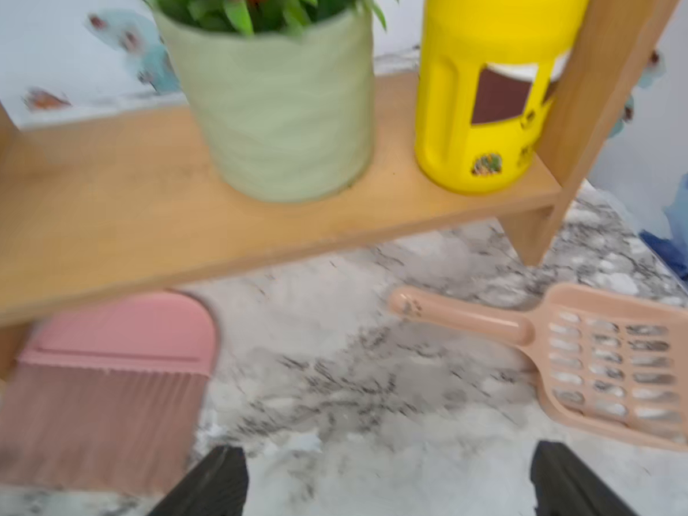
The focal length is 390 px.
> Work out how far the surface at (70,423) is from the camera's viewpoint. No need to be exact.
approximately 0.23 metres
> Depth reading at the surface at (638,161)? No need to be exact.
approximately 0.34 metres
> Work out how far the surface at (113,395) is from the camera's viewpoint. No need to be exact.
approximately 0.24 metres
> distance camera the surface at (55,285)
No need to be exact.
approximately 0.21 metres
